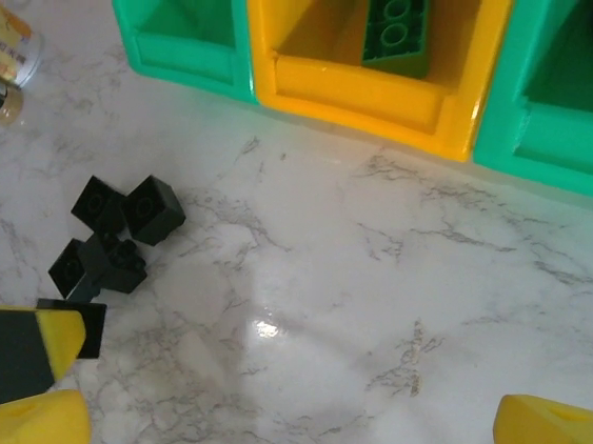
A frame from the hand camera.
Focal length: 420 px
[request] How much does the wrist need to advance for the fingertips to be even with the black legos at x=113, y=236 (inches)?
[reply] Only counting the approach direction, the black legos at x=113, y=236 is forward of the fingertip plane by 7.0 in.
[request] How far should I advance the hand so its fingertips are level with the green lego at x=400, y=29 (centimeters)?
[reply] The forward distance from the fingertips along the gripper's axis to the green lego at x=400, y=29 is 17.1 cm.
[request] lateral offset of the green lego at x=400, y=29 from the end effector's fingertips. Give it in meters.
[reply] Measured left/right from the fingertips, the green lego at x=400, y=29 sits 0.055 m to the right.
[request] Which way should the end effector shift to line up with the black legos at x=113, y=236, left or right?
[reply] Horizontally, the black legos at x=113, y=236 is offset from the gripper to the left.
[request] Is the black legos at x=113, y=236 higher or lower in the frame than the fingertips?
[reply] In the frame, the black legos at x=113, y=236 appears higher than the fingertips.
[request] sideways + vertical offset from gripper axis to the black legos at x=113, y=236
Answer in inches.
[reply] The sideways and vertical offset from the gripper's axis to the black legos at x=113, y=236 is 4.6 in to the left and 1.1 in down.
